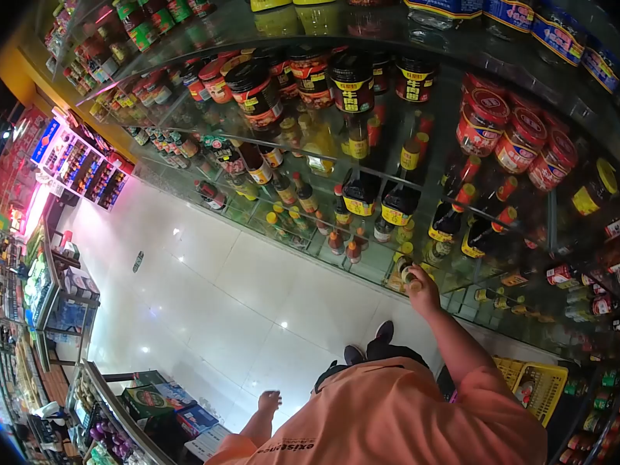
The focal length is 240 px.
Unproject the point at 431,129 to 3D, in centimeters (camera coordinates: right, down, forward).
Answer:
(27.7, -23.8, 46.0)

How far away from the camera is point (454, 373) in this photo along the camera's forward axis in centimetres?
37.7

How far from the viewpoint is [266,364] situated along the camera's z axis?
1.585m

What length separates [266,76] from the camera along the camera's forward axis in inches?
11.92

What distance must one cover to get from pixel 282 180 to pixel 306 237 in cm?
60.6

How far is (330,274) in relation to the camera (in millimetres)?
1546

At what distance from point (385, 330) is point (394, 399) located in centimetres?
122.8

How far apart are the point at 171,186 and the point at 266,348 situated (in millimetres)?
1619

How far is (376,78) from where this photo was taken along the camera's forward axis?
12.82 inches

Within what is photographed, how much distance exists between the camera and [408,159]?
0.370 m

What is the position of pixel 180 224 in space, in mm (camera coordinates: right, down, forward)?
(-1310, -89, 2154)

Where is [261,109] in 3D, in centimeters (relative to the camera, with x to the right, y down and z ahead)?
(-7.8, -19.7, 33.9)

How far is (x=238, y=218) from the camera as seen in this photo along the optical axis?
161.2 centimetres

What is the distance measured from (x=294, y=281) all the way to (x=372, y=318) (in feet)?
1.952

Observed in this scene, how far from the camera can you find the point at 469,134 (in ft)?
0.841

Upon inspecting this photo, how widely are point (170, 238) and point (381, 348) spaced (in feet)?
7.179

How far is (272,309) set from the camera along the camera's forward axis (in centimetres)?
163.6
